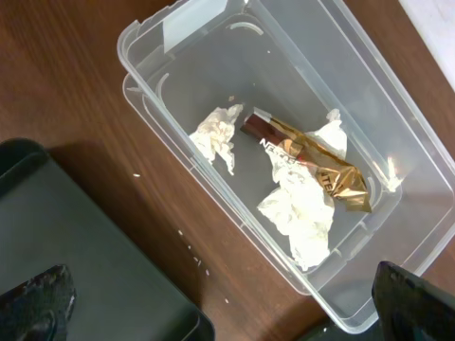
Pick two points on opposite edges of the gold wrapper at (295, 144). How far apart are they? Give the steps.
Real span: about 15.5 cm
Opposite edges: (254, 113), (368, 201)
Span in pixels = sqrt((368 - 254)^2 + (201 - 113)^2) = 144 px
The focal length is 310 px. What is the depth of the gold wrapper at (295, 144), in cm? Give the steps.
Distance = focal length * real span / span in pixels = 310 * 15.5 / 144 = 33.4 cm
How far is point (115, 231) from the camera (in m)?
0.318
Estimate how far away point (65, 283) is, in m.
0.091
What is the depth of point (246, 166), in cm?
35.0
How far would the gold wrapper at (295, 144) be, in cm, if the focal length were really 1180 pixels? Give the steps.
Distance = focal length * real span / span in pixels = 1180 * 15.5 / 144 = 127.0 cm
